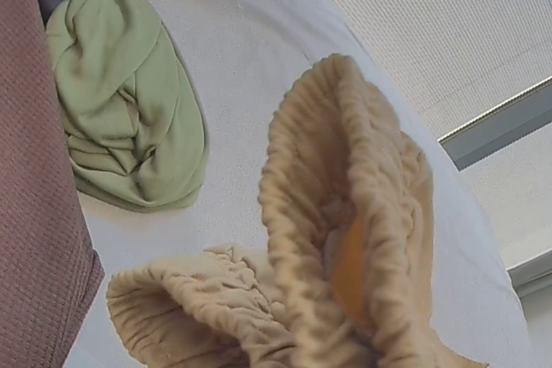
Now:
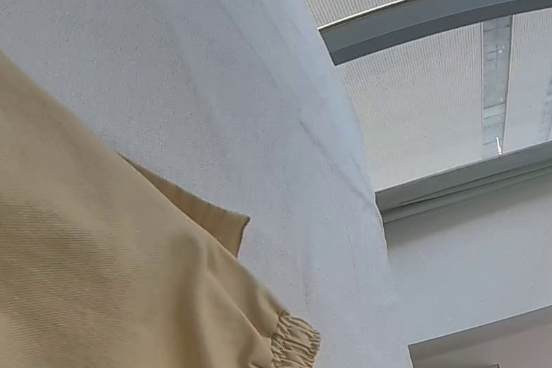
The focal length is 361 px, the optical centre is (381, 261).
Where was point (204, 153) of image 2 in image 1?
[432, 313]
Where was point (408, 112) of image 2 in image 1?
[528, 193]
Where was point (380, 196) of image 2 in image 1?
[514, 275]
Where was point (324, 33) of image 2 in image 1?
[444, 144]
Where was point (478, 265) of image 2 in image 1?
out of view
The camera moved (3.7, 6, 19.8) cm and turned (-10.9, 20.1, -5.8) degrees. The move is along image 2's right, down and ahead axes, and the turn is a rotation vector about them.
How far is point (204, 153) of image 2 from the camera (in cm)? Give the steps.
Match in image 1: (432, 313)
Lens distortion: too large to triangulate
Depth by eye: about 25.7 cm
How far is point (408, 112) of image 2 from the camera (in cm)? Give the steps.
Match in image 1: (528, 193)
Lens distortion: too large to triangulate
Depth by eye: about 164.2 cm
